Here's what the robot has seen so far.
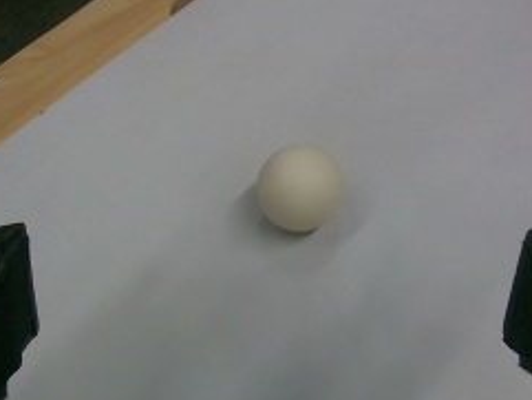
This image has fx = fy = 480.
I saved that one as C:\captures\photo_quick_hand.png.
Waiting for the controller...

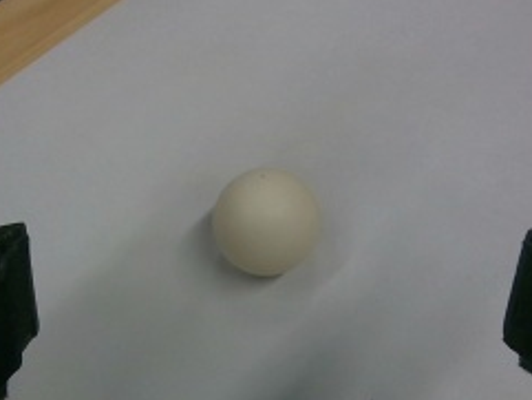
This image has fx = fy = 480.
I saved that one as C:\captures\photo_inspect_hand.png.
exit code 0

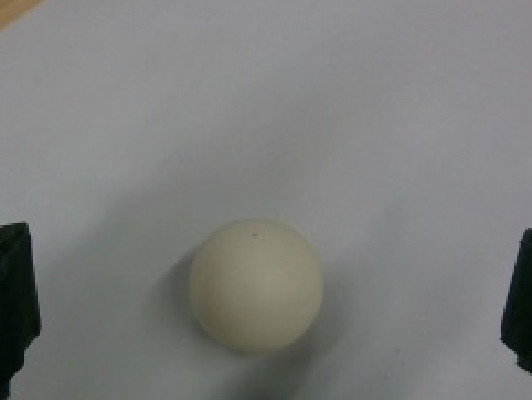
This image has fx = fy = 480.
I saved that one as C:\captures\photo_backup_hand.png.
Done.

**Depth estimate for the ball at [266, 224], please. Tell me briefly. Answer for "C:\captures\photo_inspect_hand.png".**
Maybe 165 millimetres.

